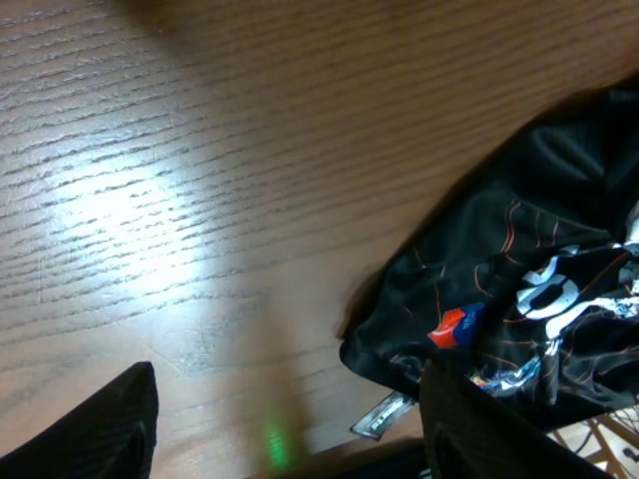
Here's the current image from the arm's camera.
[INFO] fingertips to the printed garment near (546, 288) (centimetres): 20.2
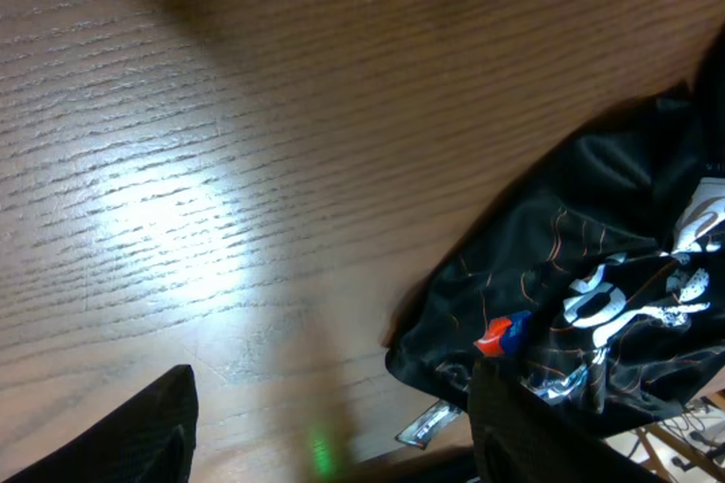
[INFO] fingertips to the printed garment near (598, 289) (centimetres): 20.4
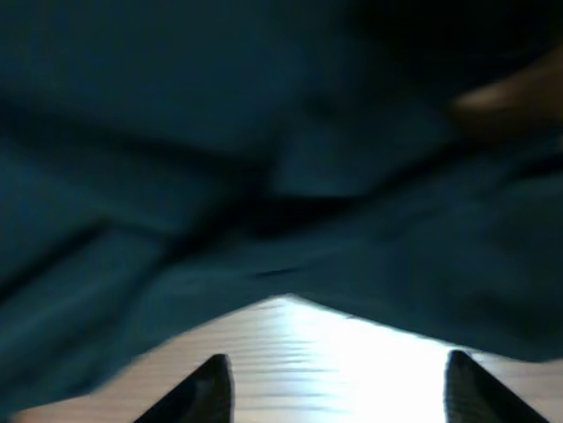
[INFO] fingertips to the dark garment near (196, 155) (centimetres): 13.7
